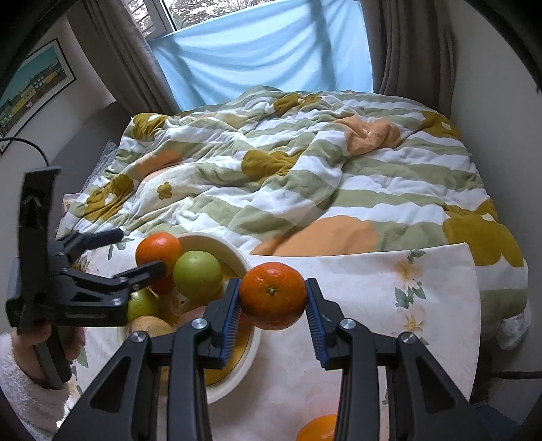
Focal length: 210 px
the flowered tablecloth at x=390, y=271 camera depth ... 19.6 cm
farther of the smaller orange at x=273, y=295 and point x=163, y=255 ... point x=163, y=255
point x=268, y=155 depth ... 57.6 cm
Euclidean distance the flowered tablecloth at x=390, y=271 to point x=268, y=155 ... 48.2 cm
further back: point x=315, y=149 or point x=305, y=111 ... point x=305, y=111
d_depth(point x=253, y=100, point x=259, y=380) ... 70.2 cm
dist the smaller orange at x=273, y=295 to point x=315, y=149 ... 50.8 cm
